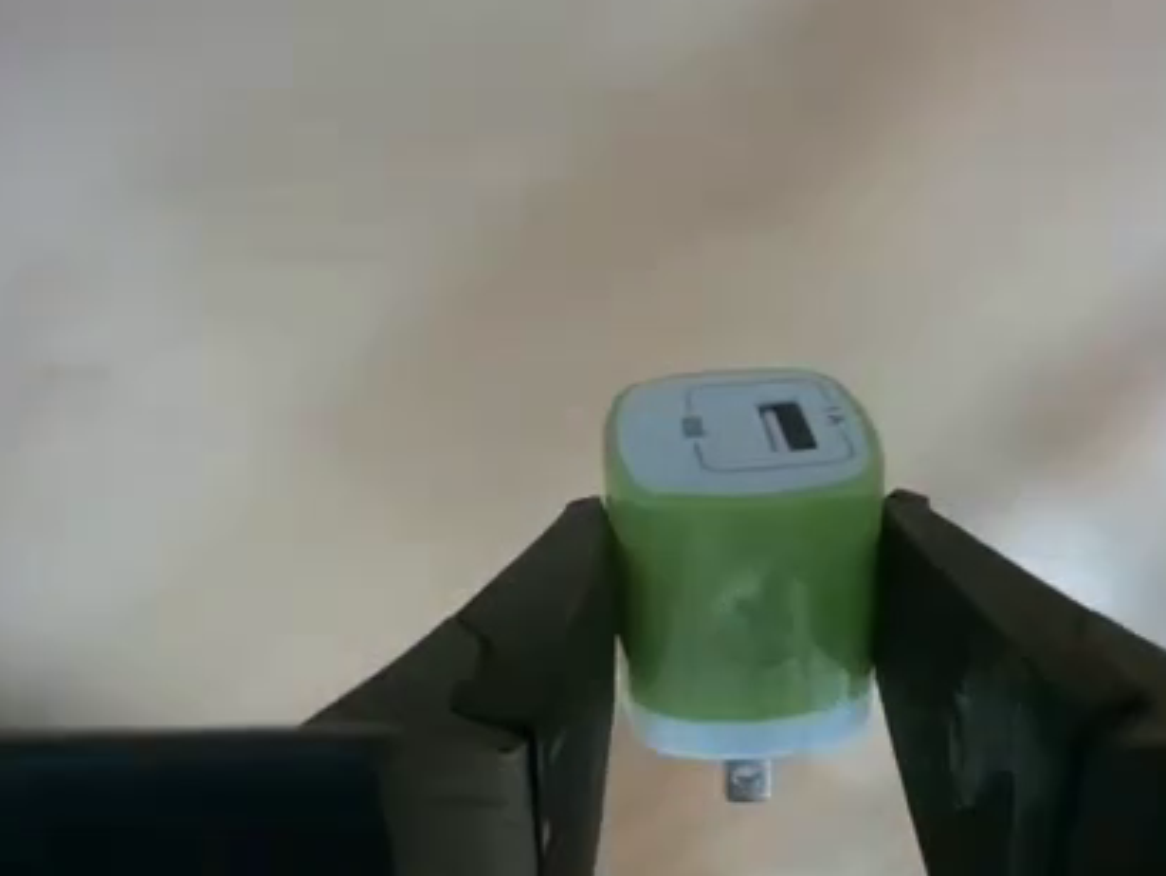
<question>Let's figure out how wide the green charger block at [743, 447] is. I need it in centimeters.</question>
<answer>2.6 centimeters</answer>
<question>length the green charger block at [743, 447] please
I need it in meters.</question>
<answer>0.042 meters</answer>
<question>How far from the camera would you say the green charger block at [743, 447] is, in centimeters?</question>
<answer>9.6 centimeters</answer>
